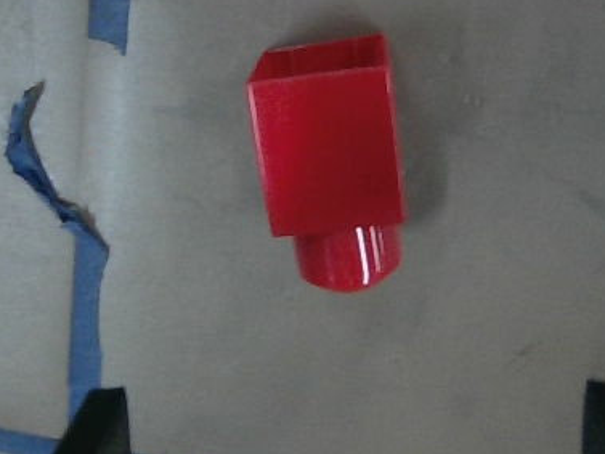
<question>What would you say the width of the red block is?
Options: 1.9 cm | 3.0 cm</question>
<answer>3.0 cm</answer>
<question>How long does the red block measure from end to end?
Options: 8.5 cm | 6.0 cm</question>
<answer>6.0 cm</answer>
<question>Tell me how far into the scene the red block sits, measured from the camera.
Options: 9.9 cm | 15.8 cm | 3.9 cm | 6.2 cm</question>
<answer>15.8 cm</answer>
